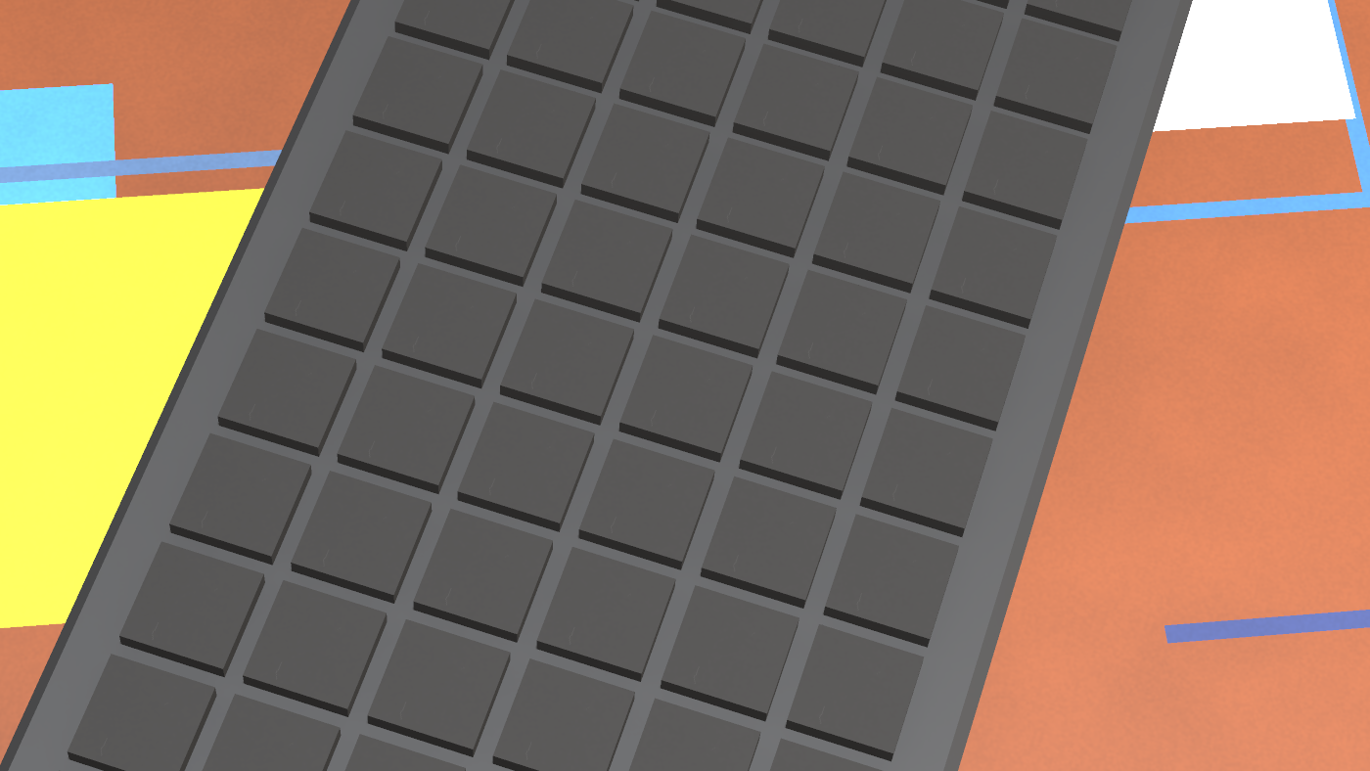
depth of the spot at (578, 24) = 535 mm
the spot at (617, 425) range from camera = 504 mm
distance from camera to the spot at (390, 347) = 505 mm
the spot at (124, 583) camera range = 488 mm
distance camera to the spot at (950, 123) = 530 mm
